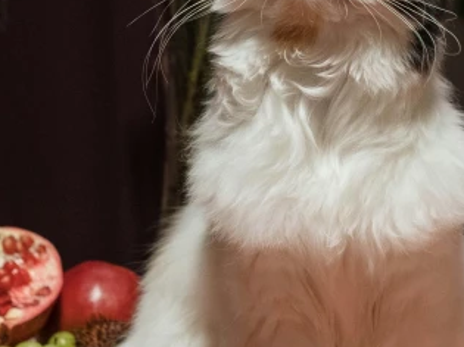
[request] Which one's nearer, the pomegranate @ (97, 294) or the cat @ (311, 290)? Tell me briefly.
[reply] Going with the cat.
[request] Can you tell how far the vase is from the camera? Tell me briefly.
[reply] Roughly 41.8 inches.
